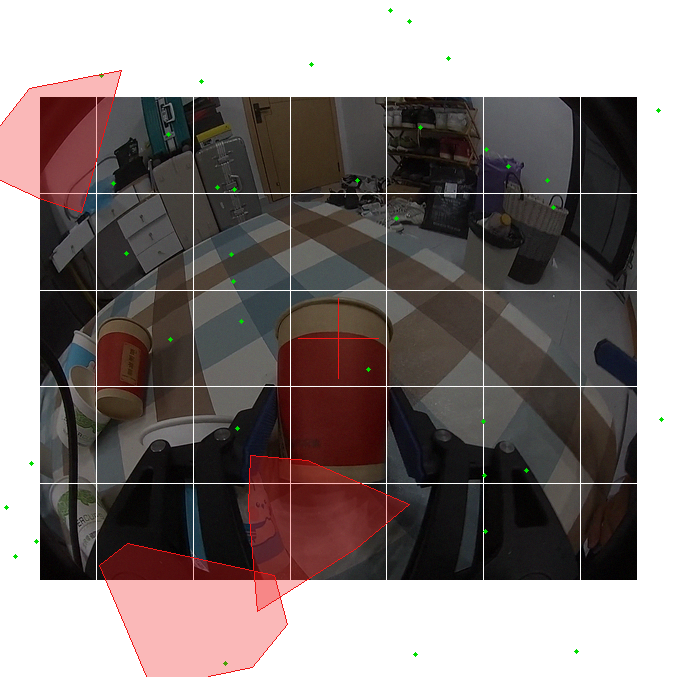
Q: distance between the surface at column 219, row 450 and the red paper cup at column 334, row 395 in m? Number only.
0.051
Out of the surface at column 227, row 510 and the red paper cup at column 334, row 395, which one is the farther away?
red paper cup at column 334, row 395
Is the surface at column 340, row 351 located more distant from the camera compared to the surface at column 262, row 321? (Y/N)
N
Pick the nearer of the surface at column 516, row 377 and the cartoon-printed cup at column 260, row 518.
cartoon-printed cup at column 260, row 518
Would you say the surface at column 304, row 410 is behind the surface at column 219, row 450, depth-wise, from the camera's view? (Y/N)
Y
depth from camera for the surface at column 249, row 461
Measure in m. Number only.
0.068
